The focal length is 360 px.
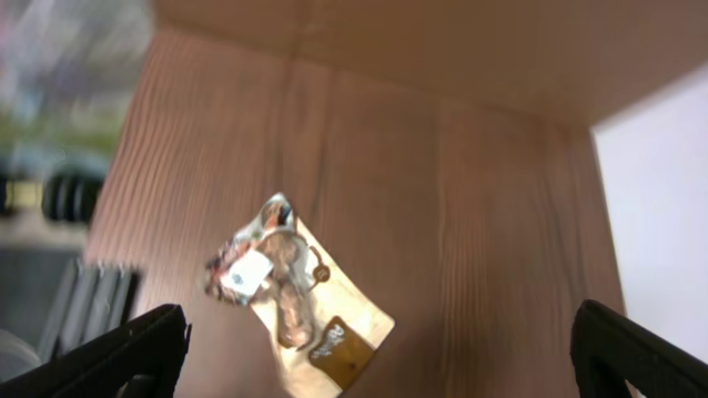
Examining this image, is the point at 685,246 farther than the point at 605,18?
Yes

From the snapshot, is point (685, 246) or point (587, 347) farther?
point (685, 246)

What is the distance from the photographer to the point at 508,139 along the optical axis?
648 millimetres

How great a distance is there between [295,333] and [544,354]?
0.384m

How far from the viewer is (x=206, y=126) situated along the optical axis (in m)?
0.492

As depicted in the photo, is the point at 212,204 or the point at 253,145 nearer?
the point at 212,204

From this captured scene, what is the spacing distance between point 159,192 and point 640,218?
0.750 m

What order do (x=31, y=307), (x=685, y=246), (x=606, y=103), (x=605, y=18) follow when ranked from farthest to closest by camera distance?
(x=606, y=103) > (x=685, y=246) > (x=605, y=18) > (x=31, y=307)

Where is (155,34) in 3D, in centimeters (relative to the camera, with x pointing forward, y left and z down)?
(51.2, 28.3, -23.4)

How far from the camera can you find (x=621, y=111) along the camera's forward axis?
0.648 m

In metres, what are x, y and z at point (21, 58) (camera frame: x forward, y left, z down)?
(0.580, 0.535, -0.227)

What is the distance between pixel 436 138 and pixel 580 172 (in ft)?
1.013

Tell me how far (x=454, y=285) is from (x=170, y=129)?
0.450 metres

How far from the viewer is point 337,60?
1.871 ft

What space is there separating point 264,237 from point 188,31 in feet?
1.101

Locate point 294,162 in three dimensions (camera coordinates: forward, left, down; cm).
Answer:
(51.2, 8.4, -5.2)

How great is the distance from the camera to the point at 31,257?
0.451m

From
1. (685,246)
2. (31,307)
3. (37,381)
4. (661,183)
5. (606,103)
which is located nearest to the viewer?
(37,381)

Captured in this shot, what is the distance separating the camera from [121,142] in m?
0.453

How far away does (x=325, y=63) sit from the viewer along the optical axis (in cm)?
57.7

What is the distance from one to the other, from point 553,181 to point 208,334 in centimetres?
61.0

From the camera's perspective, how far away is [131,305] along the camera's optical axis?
15.82 inches

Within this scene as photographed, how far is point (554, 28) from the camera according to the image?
0.490 m
